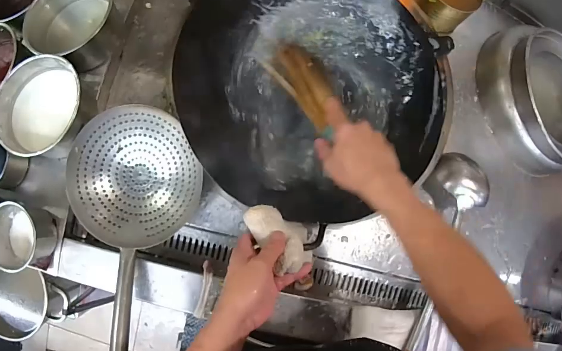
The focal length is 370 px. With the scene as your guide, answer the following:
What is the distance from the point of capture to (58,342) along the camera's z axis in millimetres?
1213

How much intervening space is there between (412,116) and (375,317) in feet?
1.179

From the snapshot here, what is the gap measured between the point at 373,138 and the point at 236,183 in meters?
0.201

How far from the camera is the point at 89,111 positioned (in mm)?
579

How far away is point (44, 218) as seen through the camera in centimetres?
57.0

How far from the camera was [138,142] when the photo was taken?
61.5 cm

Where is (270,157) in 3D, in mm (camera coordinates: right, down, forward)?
(-17, -29, 588)

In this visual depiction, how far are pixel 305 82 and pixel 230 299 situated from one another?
0.356 metres

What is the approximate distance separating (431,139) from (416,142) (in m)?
0.027

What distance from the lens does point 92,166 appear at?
590 millimetres

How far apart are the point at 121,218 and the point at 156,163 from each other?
117 millimetres

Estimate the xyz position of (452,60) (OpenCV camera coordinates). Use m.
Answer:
(0.414, -0.287, 0.789)

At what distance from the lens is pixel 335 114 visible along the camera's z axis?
20.93 inches

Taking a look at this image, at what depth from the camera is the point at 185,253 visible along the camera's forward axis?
667mm

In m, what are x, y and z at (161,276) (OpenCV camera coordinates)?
(-0.209, 0.175, 0.605)

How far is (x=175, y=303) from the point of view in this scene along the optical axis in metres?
0.596

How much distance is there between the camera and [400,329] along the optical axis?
0.616 m

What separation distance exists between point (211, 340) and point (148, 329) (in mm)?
1081
